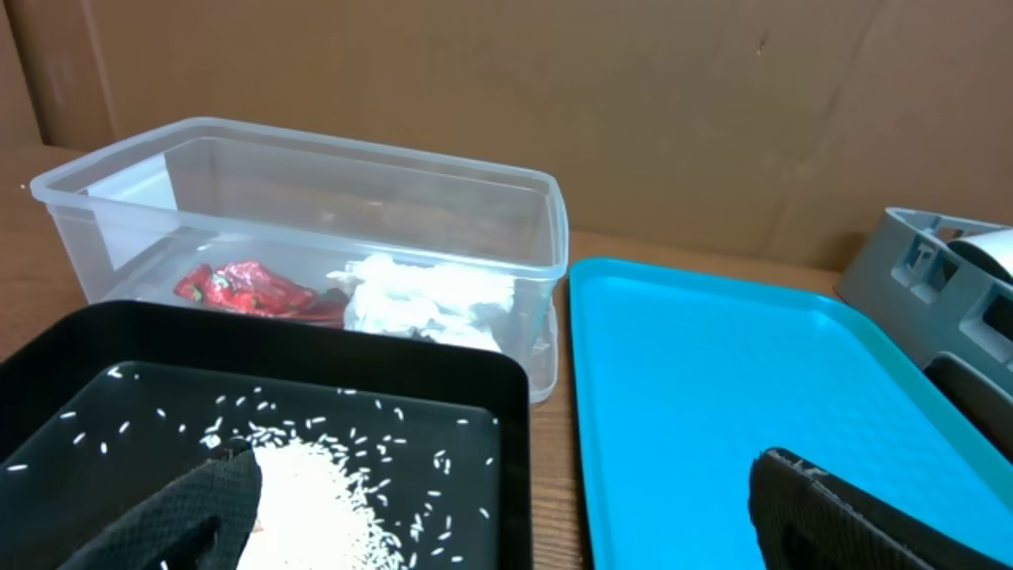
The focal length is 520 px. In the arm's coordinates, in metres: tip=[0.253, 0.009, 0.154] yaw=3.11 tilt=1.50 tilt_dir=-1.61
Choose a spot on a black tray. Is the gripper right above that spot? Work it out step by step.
Black tray: at (121, 331)
Where the gripper would land: below the picture
Error right in the picture: about -0.217 m
Error up in the picture: about 0.190 m
Picture right, in the arm's axes = (cos(yaw), sin(yaw)) = (cos(3.11), sin(3.11)) = (-1.000, 0.032)
Picture up, in the arm's axes = (-sin(yaw), cos(yaw)) = (-0.032, -1.000)
Move = error right * picture right + error up * picture up = -0.217 * (-1.000, 0.032) + 0.190 * (-0.032, -1.000) = (0.211, -0.197) m
Goal = tip + move = (0.253, 0.009) + (0.211, -0.197) = (0.464, -0.188) m
Length of the move = sqrt(0.211^2 + (-0.197)^2) = 0.289 m
Lined up (within 0.02 m)? 0.289 >= 0.02, so no
